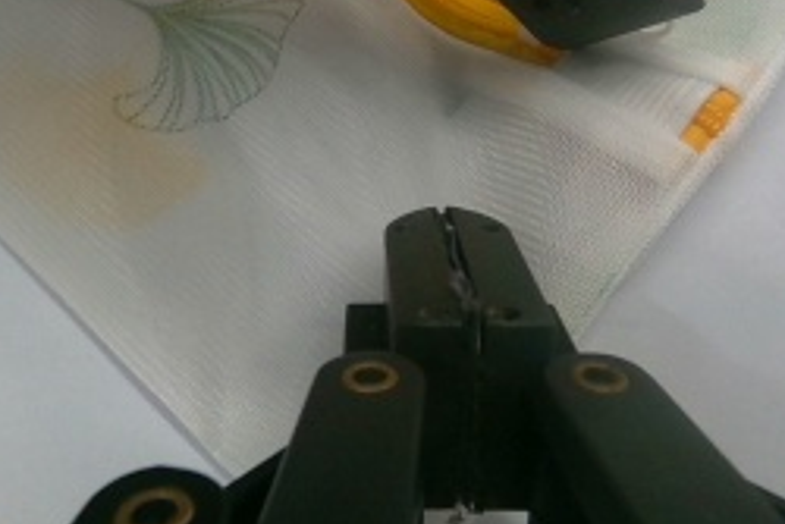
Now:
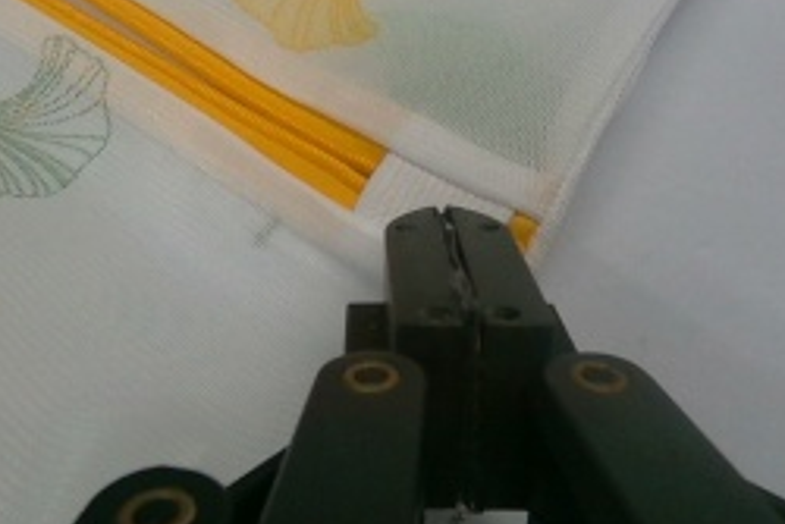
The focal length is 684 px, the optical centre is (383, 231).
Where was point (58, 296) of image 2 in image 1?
[279, 157]
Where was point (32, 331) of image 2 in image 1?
[257, 185]
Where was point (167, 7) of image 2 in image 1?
out of view
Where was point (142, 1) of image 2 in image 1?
out of view
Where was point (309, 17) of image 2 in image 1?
out of view
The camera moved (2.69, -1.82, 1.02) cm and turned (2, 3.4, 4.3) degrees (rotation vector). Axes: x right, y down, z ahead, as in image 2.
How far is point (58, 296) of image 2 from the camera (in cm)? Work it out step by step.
Same point in image 1: (279, 157)
Lens distortion: small
Corrected for the turn = (279, 157) rotated by (-2, -3.4, -4.3) degrees = (233, 190)
Disparity in x = 233 - 58 = 175 px
Pixels from centre = 233 - 383 = -150 px
Depth = (focal length · move right - pixels from centre · move ahead) / disparity = (684 · 2.69 - (-150) · 1.02) / 175 = (1839.96 - (-153)) / 175 = 1992.96 / 175 = 11.4 cm
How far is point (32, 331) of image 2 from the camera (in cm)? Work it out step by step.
Same point in image 1: (257, 185)
Lens distortion: small
Corrected for the turn = (257, 185) rotated by (-2, -3.4, -4.3) degrees = (213, 220)
Disparity in x = 213 - 32 = 181 px
Pixels from centre = 213 - 383 = -170 px
Depth = (focal length · move right - pixels from centre · move ahead) / disparity = (684 · 2.69 - (-170) · 1.02) / 181 = (1839.96 - (-173.4)) / 181 = 2013.36 / 181 = 11.1 cm
